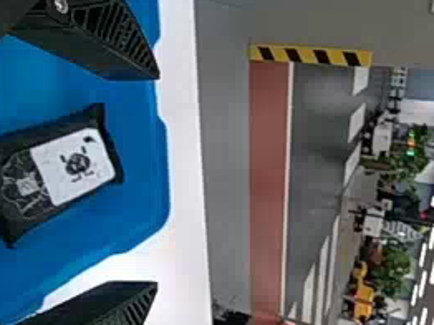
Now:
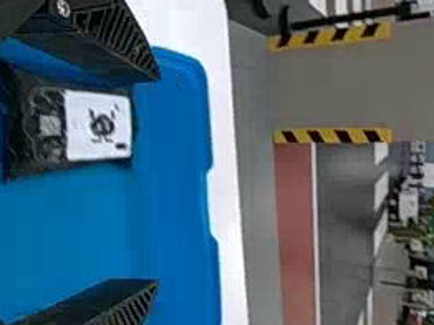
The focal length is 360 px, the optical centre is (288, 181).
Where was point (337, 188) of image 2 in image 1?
[312, 116]
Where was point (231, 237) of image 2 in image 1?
[187, 134]
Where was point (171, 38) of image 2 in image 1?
out of view
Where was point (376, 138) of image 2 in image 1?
[356, 62]
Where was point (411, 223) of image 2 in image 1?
[383, 156]
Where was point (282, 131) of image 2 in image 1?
[258, 47]
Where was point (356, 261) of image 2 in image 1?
[326, 190]
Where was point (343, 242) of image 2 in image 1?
[314, 171]
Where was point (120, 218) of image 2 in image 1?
[50, 86]
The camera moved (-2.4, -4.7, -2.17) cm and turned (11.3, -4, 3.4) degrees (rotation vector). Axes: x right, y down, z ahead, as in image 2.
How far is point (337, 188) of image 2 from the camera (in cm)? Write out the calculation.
Match in image 1: (312, 116)
Lens distortion: small
With the camera's turn undone = (312, 116) rotated by (-11.3, 4, -3.4) degrees = (335, 185)
Disparity in y = 185 − 188 = -3 px, too small to triangulate
Depth ≈ 431.5 cm
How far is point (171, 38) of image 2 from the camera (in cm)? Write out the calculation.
Match in image 1: out of view, so can't triangulate
Depth ≈ 44.9 cm
